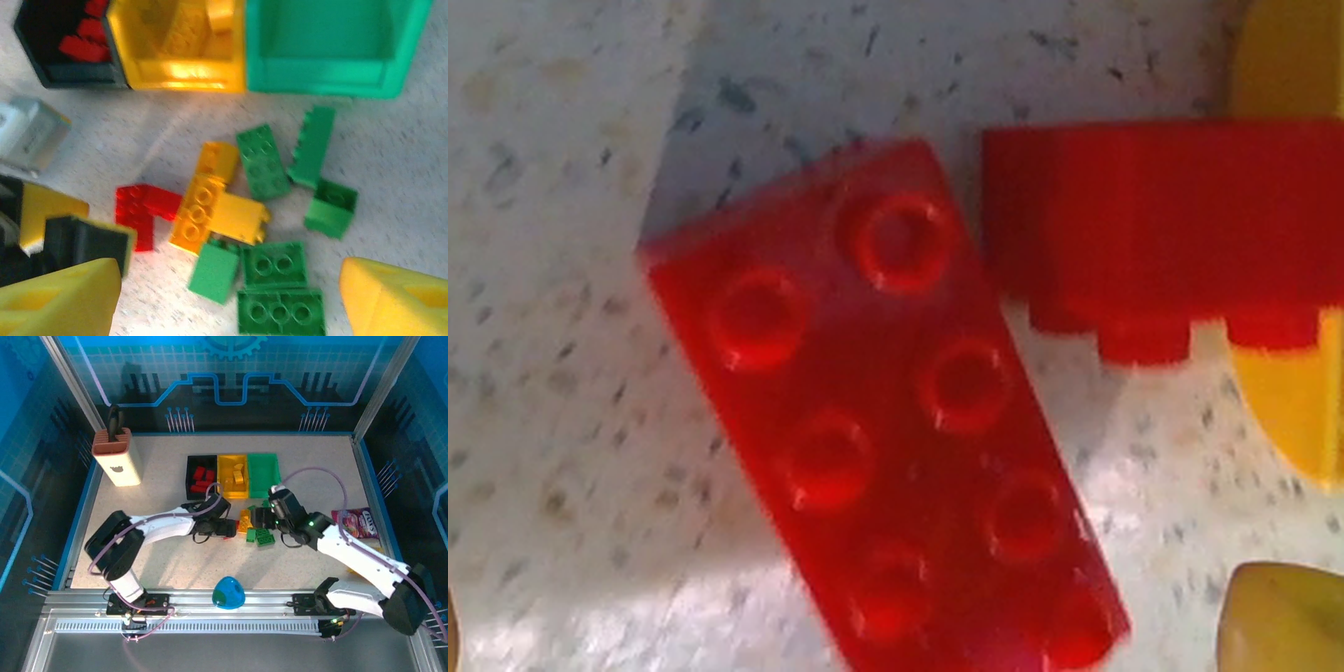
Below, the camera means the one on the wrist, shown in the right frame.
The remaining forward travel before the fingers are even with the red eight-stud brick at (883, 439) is 11 millimeters.
